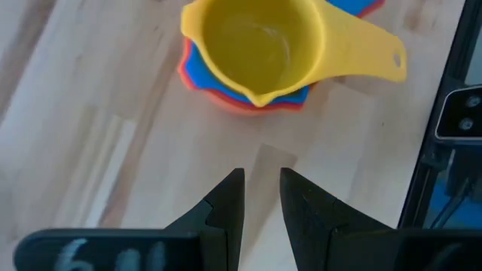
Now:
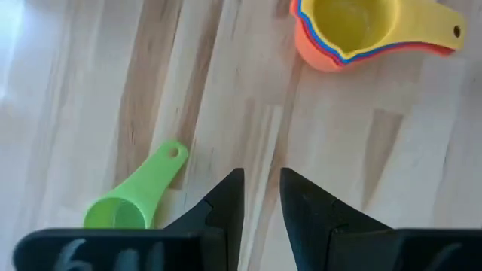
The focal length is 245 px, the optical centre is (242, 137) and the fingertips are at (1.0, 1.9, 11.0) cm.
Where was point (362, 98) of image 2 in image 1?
[247, 129]
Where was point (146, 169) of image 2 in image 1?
out of view
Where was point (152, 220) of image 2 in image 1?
out of view
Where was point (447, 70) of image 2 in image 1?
[353, 109]
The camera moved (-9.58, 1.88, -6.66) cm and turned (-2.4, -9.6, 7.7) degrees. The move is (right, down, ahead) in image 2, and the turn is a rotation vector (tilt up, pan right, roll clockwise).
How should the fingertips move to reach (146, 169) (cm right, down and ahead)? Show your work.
Match in image 1: out of view, so can't triangulate
Estimated depth ≈ 23.9 cm
Right of the camera = (x - centre x) × depth / focal length = (146 - 242) × 23.9 / 245 = -9.4 cm
Down from the camera = (y - centre y) × depth / focal length = (169 - 137) × 23.9 / 245 = 3.1 cm
Offset = (right, down, depth) - fingertips = (-9.4, 3.1, 23.9) - (1.0, 1.9, 11.0) = (-10.4, 1.2, 12.9) cm
Between the fingers? no
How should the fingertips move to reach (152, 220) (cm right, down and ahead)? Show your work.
Match in image 1: out of view, so can't triangulate
Estimated depth ≈ 26.6 cm
Right of the camera ≈ -9.9 cm
Down from the camera ≈ 9.1 cm
Offset = (right, down, depth) - fingertips = (-9.9, 9.1, 26.6) - (1.0, 1.9, 11.0) = (-10.9, 7.2, 15.6) cm
Between the fingers? no
